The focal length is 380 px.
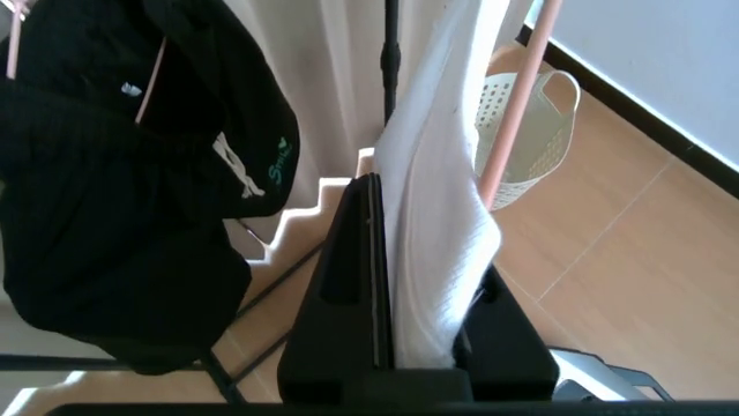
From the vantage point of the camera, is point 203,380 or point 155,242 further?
point 203,380

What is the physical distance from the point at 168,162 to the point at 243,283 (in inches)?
11.95

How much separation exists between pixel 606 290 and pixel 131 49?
145.7 cm

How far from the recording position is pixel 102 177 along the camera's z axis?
315 mm

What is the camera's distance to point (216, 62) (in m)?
0.487

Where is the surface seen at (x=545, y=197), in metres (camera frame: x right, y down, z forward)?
(0.675, -0.039, 1.395)

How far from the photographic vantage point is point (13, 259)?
271mm

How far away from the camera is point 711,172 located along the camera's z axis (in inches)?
53.57

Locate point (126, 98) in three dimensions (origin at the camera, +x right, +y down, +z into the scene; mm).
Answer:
(-250, -113, 381)

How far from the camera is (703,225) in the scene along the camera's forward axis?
4.332 ft

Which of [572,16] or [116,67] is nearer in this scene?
[116,67]

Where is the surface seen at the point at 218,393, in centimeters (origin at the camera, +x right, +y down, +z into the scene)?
(-45.7, 57.5, 113.0)

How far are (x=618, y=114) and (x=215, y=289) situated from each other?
1653 millimetres

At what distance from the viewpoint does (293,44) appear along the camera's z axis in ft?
2.617

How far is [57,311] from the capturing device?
0.997 ft

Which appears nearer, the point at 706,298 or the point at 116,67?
the point at 116,67

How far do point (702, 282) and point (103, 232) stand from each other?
1.680 metres

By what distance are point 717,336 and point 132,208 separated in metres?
1.644

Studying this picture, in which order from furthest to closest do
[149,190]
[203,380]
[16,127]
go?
[203,380]
[149,190]
[16,127]

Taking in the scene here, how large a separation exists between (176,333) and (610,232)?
1427 millimetres

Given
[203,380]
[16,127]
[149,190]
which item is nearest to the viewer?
[16,127]

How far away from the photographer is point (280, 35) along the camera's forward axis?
758mm

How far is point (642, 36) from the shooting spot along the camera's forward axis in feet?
4.021
